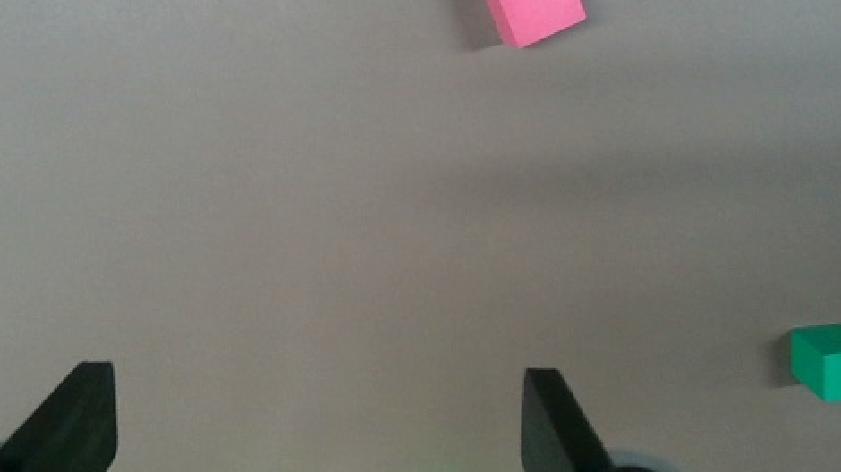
Which way, up or down in its own camera frame, should the end effector shift to point directly at the pink foam cube? Answer in JSON.
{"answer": "up"}
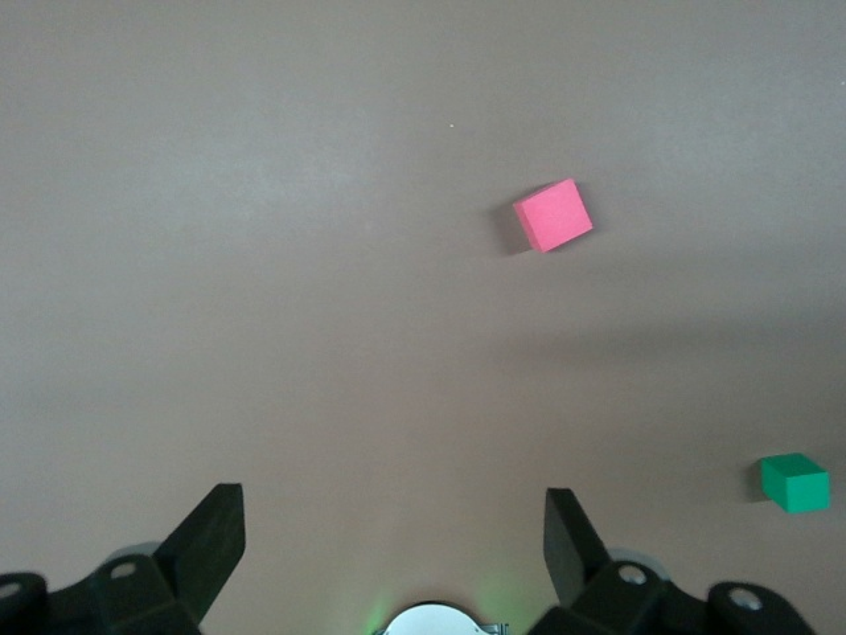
Which way, up or down in its own camera frame, should the end effector shift to point directly at the pink foam cube? Answer in JSON.
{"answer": "up"}
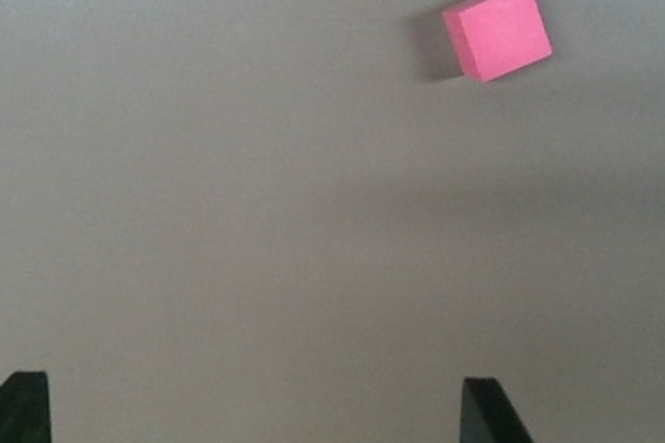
Which way, up or down in its own camera frame, should the end effector shift to point directly at the pink foam cube? Answer in JSON.
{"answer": "up"}
